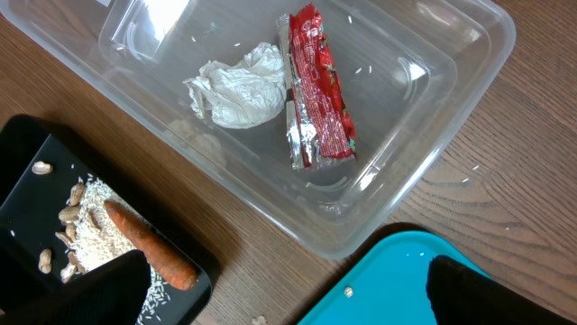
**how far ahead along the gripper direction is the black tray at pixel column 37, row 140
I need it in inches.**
The black tray at pixel column 37, row 140: 9.1 in.

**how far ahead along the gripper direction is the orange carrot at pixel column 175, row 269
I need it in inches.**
The orange carrot at pixel column 175, row 269: 5.6 in.

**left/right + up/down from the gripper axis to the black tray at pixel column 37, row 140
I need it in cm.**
Move 28.1 cm left and 4.7 cm down.

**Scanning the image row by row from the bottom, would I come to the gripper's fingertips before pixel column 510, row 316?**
No.

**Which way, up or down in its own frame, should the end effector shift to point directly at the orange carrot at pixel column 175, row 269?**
Shift down.

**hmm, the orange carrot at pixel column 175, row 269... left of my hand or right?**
My answer: left.

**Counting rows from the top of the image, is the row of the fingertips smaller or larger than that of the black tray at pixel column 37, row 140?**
The row number is larger for the fingertips.

